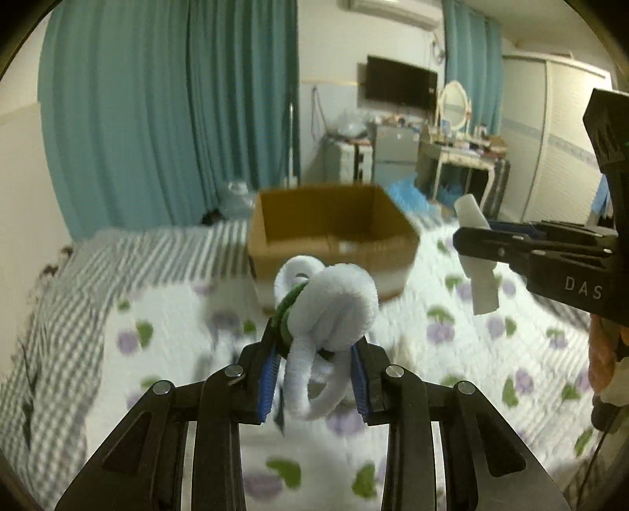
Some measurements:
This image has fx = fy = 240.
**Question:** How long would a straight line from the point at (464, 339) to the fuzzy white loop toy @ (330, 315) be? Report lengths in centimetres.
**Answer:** 31.8 cm

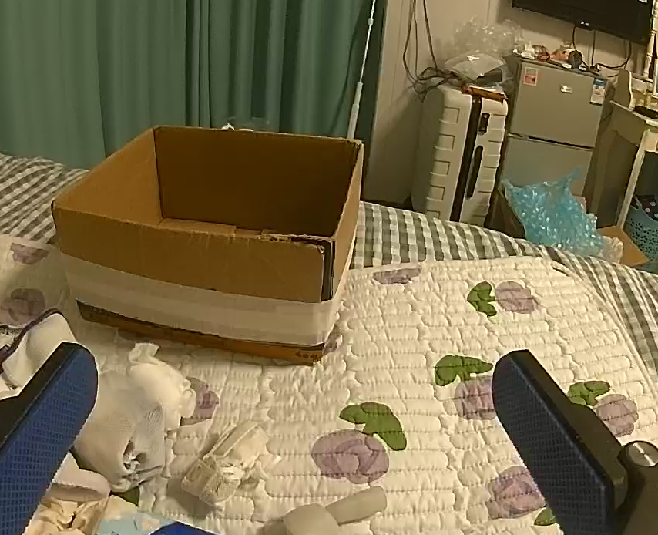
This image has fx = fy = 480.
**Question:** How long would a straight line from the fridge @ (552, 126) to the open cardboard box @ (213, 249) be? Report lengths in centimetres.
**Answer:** 171.6 cm

